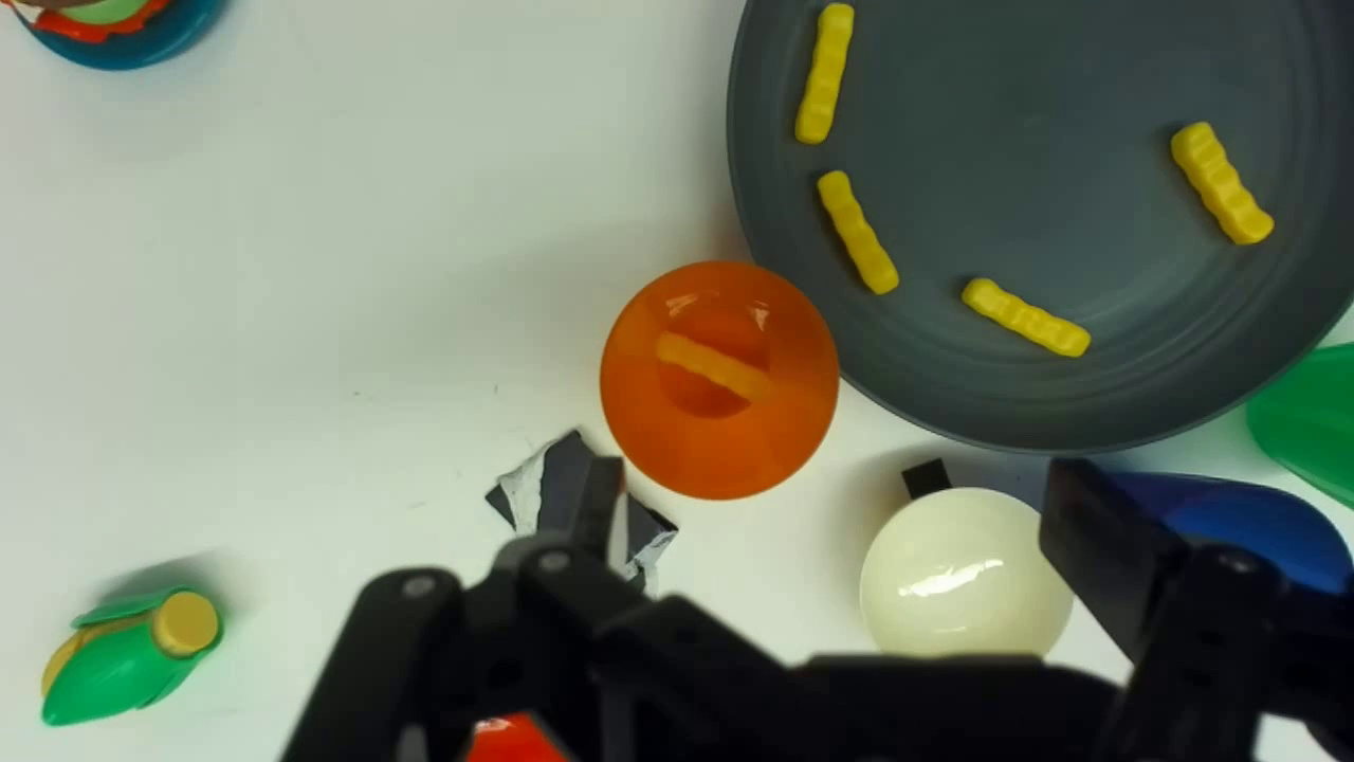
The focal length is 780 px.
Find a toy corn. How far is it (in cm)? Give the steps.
Location: (132, 657)
Opposite edges: (115, 603), (142, 708)
Apparent size = sqrt((142 - 115)^2 + (708 - 603)^2) = 108 px
Physical size ≈ 4.4 cm
Distance = focal length * physical size / apparent size = 780 * 4.4 / 108 = 31.8 cm
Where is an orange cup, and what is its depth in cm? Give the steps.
Location: (719, 456)
Opposite edges: (665, 488), (773, 273)
Apparent size = sqrt((773 - 665)^2 + (488 - 273)^2) = 241 px
Physical size ≈ 7.8 cm
Distance = focal length * physical size / apparent size = 780 * 7.8 / 241 = 25.2 cm
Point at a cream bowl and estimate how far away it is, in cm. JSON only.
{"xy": [966, 576], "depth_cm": 32.3}
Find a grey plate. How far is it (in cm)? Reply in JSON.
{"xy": [1016, 159], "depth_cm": 31.5}
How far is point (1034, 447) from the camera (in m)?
0.300
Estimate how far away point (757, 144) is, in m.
0.306
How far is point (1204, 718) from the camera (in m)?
0.077
